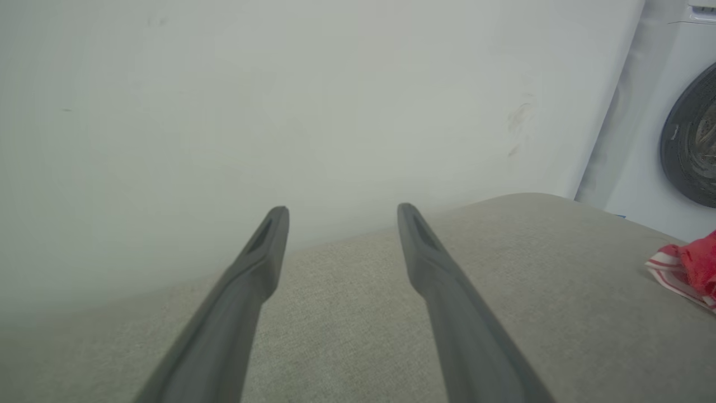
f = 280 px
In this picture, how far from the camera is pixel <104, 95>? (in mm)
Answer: 297 millimetres
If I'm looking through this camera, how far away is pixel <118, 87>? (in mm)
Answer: 301 millimetres
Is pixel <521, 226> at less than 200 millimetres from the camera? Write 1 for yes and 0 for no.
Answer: 0
